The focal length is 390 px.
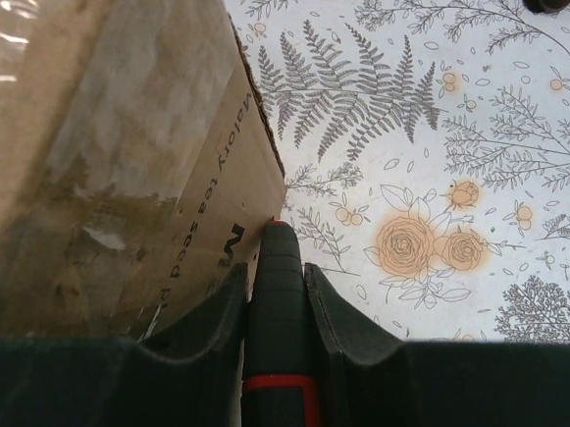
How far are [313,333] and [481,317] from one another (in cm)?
21.0

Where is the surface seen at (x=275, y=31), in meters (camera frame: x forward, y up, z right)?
(0.276, 0.129, -0.007)

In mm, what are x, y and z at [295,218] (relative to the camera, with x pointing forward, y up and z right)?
(264, -3, 7)

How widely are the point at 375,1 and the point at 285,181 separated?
5.77 inches

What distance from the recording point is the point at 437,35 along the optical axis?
28.0cm

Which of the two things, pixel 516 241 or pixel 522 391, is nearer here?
pixel 522 391

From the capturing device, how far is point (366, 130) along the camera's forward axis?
272mm

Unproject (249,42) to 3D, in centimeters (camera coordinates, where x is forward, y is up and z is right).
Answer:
(27.5, 12.1, -2.5)

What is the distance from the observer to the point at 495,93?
0.910 feet

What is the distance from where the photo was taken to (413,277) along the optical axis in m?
0.263

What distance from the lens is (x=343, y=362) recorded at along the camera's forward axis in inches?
2.42

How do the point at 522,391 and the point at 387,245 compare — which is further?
the point at 387,245

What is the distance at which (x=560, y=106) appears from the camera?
0.912ft

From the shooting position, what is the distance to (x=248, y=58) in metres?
0.273

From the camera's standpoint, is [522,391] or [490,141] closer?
[522,391]

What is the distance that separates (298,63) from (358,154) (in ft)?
0.253

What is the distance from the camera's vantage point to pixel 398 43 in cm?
27.8

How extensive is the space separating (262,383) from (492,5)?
0.315 m

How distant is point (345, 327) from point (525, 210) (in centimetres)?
24.2

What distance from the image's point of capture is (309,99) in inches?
10.72

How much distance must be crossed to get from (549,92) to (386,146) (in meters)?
0.127
